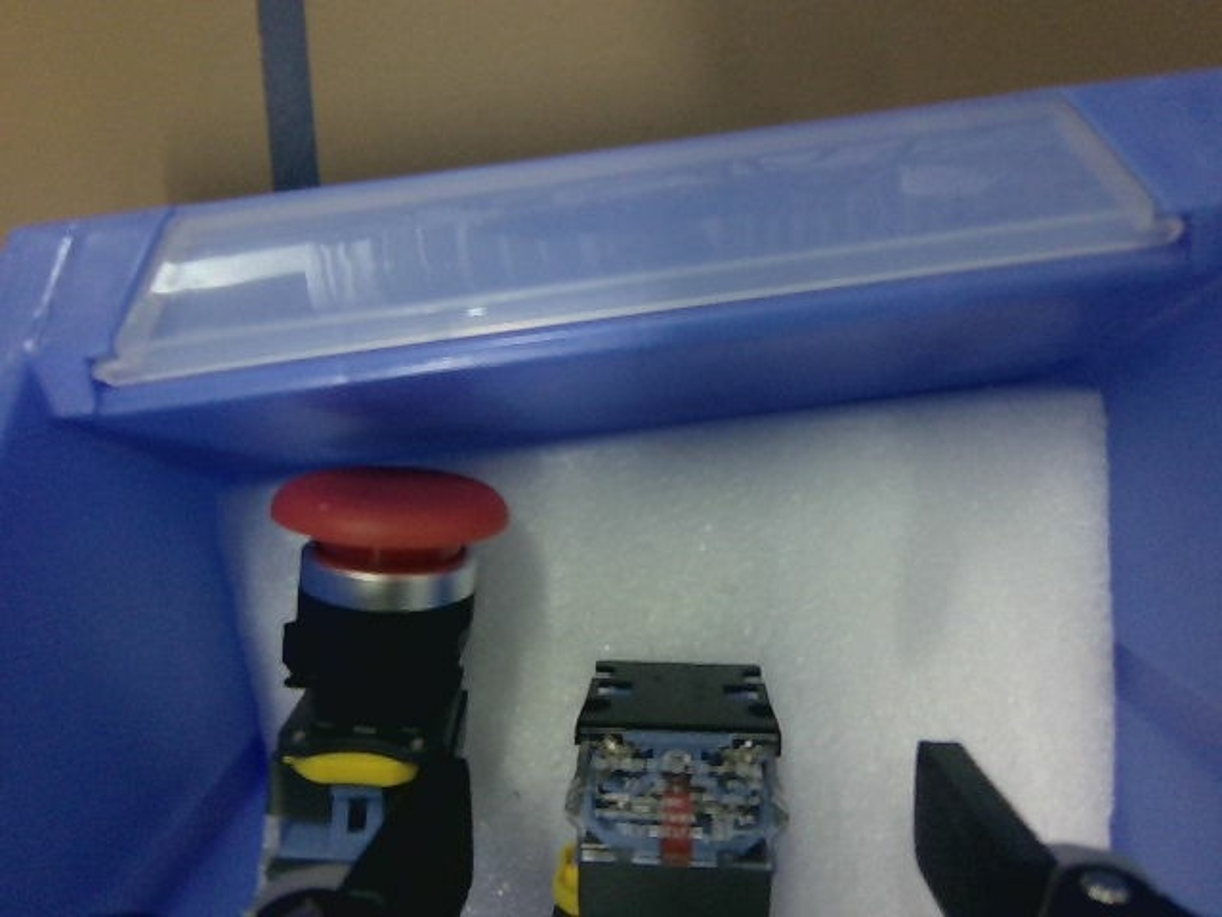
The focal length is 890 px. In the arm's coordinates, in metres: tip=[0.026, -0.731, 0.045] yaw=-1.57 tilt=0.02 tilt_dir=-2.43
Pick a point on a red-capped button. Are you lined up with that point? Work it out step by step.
Red-capped button: pixel (409, 520)
Going straight down, the gripper lands at: (685, 779)
Error right in the picture: about -0.045 m
Error up in the picture: about 0.050 m
Picture right, in the arm's axes = (cos(yaw), sin(yaw)) = (cos(-1.57), sin(-1.57)) = (0.001, -1.000)
Picture up, in the arm's axes = (-sin(yaw), cos(yaw)) = (1.000, 0.001)
Move = error right * picture right + error up * picture up = -0.045 * (0.001, -1.000) + 0.050 * (1.000, 0.001) = (0.050, 0.045) m
New position = tip + move = (0.026, -0.731) + (0.050, 0.045) = (0.076, -0.686) m
Distance to move = sqrt(0.050^2 + 0.045^2) = 0.067 m
Lined up (within 0.02 m)? 0.067 >= 0.02, so no
